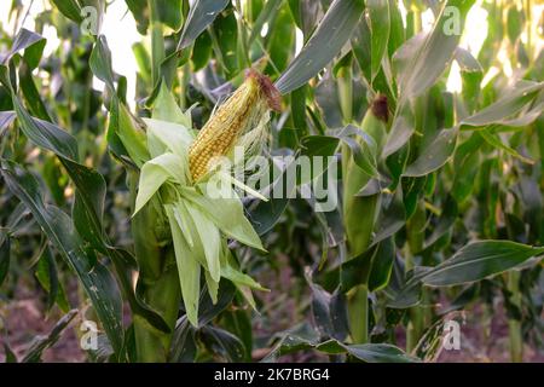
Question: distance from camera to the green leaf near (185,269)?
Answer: That's 1.407 m.

